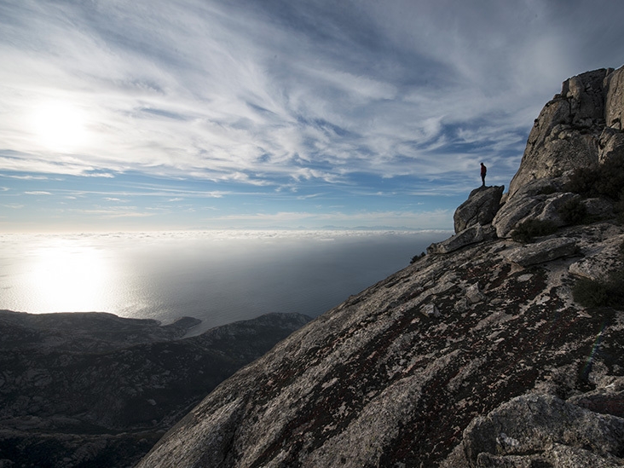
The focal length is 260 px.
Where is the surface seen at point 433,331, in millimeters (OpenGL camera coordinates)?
(5679, -4551, -12239)

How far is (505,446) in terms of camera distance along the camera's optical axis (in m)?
6.08

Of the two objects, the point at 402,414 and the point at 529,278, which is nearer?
the point at 402,414

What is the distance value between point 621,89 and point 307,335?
4042 centimetres

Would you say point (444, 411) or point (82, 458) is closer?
point (444, 411)

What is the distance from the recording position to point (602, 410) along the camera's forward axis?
618 cm

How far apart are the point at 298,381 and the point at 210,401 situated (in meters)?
7.93

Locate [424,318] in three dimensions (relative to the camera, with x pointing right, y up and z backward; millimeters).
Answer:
(5713, -4278, -13247)

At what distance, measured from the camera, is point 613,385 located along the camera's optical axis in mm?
6761

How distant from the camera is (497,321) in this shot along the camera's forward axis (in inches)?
437

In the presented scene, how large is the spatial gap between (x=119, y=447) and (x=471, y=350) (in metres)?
78.4

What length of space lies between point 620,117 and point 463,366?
3380 centimetres

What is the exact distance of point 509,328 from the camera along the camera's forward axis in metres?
10.5

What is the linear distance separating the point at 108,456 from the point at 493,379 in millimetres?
77055

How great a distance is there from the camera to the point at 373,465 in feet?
26.8

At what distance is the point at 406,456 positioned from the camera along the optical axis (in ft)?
25.9

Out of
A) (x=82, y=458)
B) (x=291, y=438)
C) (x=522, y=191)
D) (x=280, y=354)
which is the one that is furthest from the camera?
(x=82, y=458)

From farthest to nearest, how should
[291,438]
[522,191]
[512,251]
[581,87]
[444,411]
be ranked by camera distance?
[581,87] → [522,191] → [512,251] → [291,438] → [444,411]

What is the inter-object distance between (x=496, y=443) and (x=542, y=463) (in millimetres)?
1050

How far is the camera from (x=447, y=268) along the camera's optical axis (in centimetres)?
1722

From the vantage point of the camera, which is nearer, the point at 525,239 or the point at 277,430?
the point at 277,430

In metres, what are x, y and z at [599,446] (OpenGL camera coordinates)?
(5.88, -4.35, -5.31)

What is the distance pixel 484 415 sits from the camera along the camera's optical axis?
7.81 m
